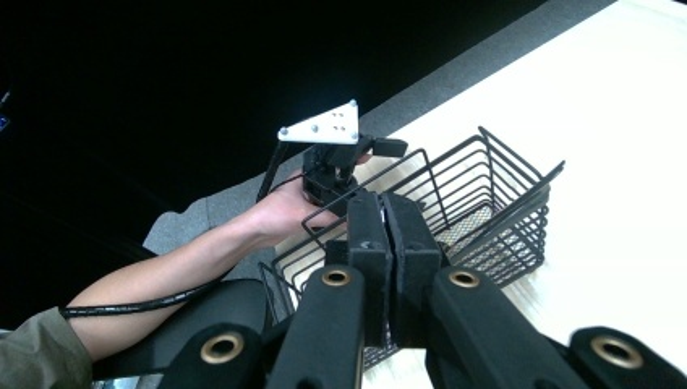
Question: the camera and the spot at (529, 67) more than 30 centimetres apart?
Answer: yes

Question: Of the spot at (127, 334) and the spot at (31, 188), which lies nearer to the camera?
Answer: spot at (127, 334)

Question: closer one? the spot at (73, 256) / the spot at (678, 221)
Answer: spot at (678, 221)

